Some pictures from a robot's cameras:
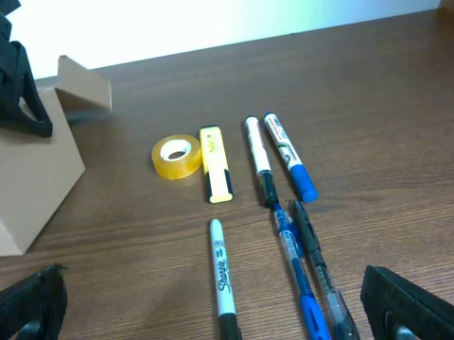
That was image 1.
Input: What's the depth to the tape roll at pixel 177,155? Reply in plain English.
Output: 34.5 cm from the camera.
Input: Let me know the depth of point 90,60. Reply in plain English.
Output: It's roughly 55.8 cm from the lens.
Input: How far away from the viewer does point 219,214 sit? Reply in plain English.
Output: Looks like 29.2 cm.
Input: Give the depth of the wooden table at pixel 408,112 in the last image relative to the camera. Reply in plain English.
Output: Approximately 38.0 cm.
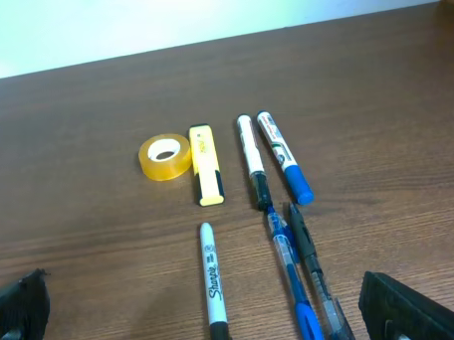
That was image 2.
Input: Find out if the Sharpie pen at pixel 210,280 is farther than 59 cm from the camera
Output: Nope
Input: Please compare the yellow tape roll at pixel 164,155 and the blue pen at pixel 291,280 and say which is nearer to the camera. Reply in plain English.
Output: The blue pen, I think.
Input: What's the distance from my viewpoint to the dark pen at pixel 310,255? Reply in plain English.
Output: Maybe 24.9 cm.
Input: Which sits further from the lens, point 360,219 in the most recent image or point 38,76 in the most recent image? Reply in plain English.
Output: That would be point 38,76 in the most recent image.
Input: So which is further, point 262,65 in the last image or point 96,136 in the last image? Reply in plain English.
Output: Point 262,65 in the last image, it's more distant.
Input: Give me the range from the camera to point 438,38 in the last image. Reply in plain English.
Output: I'd estimate 51.9 cm.
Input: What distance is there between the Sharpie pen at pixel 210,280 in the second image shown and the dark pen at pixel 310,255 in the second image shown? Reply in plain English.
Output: Around 7.8 cm.
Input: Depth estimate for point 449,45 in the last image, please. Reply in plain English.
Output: Point 449,45 in the last image sits about 49.9 cm away.
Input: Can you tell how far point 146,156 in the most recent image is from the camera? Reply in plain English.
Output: 33.4 cm or so.
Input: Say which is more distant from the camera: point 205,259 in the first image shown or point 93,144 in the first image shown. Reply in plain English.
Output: Point 93,144 in the first image shown is the more distant one.
